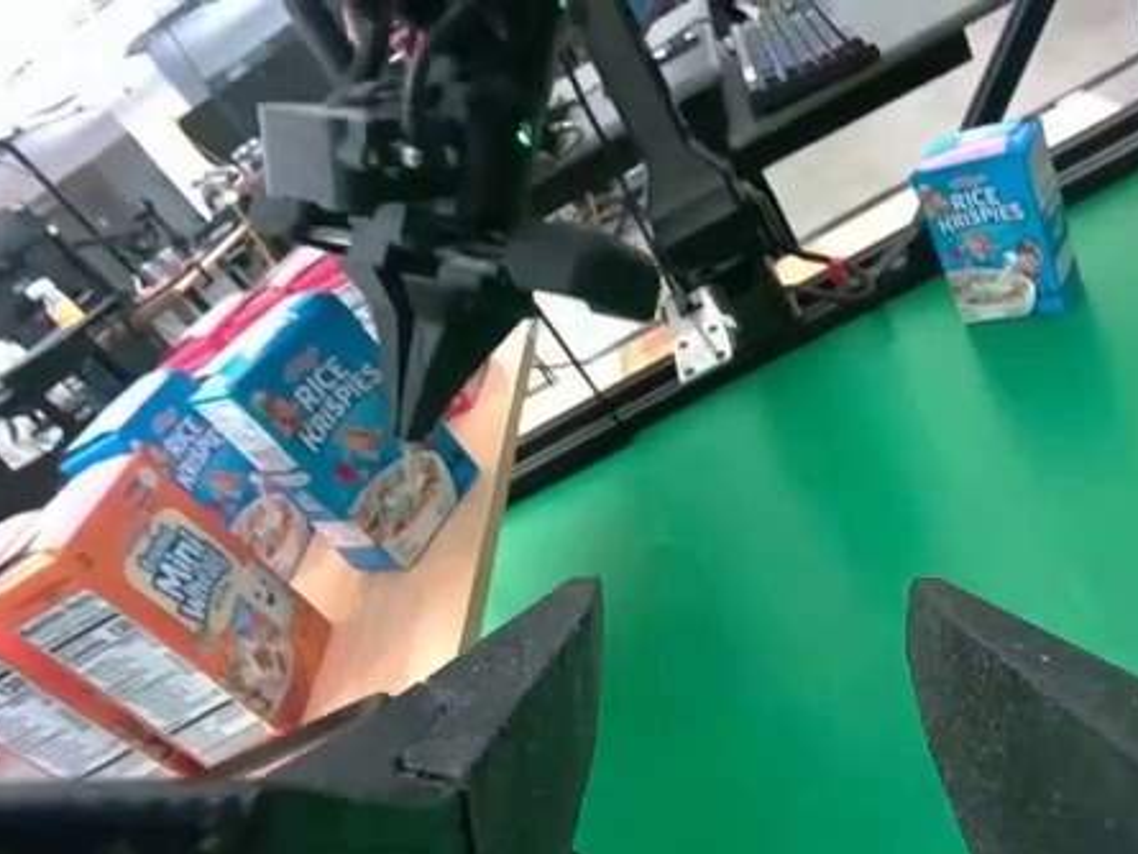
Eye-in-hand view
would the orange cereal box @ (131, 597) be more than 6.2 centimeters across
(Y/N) Y
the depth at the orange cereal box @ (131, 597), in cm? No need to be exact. Roughly 31 centimeters.
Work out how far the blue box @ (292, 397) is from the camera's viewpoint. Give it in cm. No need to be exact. Estimated at 37 centimeters.
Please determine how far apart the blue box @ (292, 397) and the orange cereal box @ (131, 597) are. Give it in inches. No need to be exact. It comes to 4 inches.
